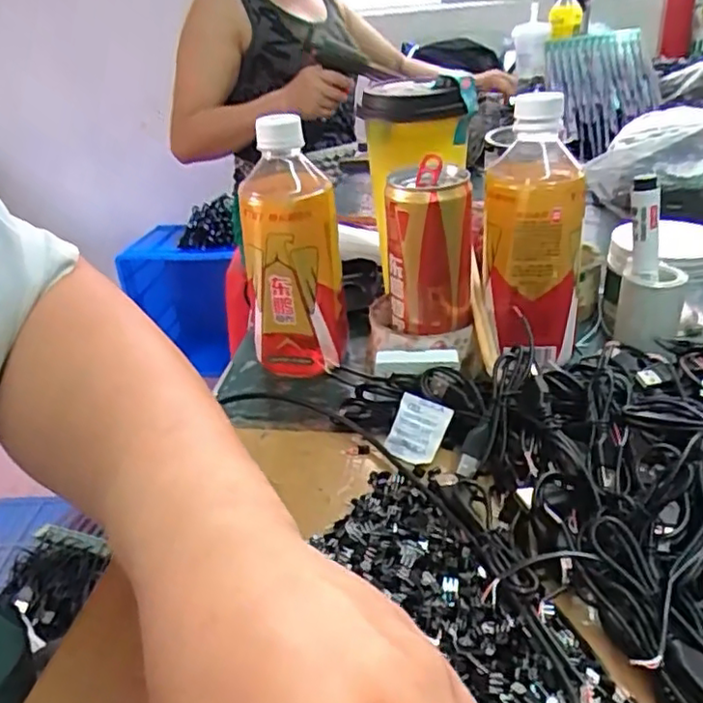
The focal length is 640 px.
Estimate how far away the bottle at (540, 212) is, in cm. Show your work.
Edge pixels: (545, 90), (538, 362)
Actual size ≈ 18.5 cm
Apparent size = √((545 − 538)² + (362 − 90)²) = 272 px
Depth = focal length × actual size / apparent size = 640 × 18.5 / 272 = 43.5 cm
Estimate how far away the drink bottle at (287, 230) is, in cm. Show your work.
Edge pixels: (277, 113), (304, 377)
Actual size ≈ 19.3 cm
Apparent size = √((304 − 277)² + (377 − 113)²) = 265 px
Depth = focal length × actual size / apparent size = 640 × 19.3 / 265 = 46.6 cm
